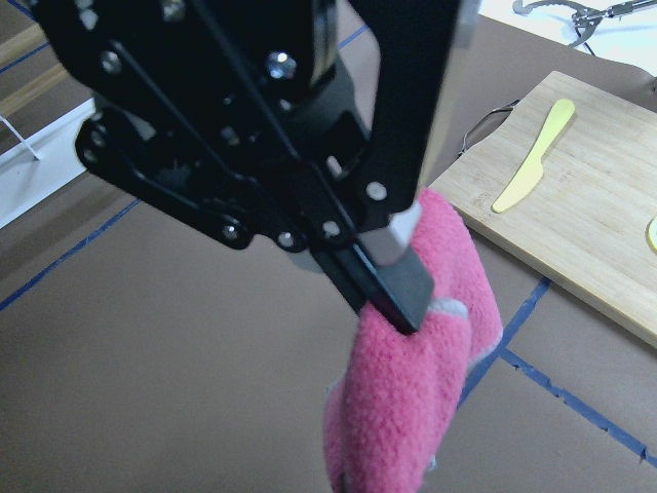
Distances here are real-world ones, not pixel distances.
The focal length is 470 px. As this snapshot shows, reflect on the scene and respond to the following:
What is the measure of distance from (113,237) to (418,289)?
0.452 meters

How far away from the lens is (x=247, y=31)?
10.8cm

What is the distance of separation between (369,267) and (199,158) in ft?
0.197

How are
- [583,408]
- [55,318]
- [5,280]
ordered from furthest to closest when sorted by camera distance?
[5,280] → [55,318] → [583,408]

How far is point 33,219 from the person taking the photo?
55.2 cm

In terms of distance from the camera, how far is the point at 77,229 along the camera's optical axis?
1.757 ft

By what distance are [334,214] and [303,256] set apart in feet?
0.082

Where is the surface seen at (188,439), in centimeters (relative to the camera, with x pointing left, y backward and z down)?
(11.8, -39.6, 16.2)

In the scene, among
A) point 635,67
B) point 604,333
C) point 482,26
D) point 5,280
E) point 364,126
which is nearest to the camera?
point 364,126

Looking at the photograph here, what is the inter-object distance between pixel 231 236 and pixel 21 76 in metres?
0.753

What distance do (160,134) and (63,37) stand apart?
3.2cm

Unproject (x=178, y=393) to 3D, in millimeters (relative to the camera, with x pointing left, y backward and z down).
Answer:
(133, -418, 131)

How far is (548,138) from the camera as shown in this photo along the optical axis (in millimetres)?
505

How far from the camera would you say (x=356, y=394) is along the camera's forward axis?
151mm

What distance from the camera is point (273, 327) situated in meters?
0.442

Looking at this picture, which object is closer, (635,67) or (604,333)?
(604,333)

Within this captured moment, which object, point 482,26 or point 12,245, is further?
point 482,26

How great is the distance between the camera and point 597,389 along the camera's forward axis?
37.9 centimetres

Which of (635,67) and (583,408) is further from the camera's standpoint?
(635,67)

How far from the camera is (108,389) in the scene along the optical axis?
1.402 ft

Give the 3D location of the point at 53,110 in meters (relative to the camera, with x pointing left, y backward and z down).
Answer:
(0.385, -0.661, -0.188)

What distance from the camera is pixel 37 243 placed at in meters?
0.530

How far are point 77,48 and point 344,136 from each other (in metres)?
0.072
